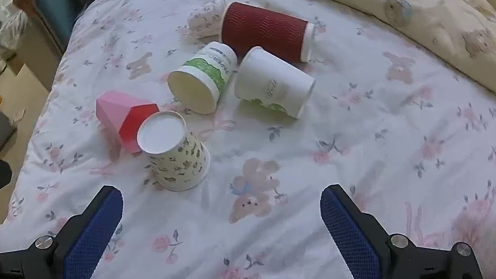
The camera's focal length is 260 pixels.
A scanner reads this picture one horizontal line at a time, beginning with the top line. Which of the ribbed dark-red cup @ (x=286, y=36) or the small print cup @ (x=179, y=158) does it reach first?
the ribbed dark-red cup

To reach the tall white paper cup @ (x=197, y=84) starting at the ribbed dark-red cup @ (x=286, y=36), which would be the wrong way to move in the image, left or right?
right

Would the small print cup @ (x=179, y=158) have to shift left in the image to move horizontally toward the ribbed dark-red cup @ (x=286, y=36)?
no

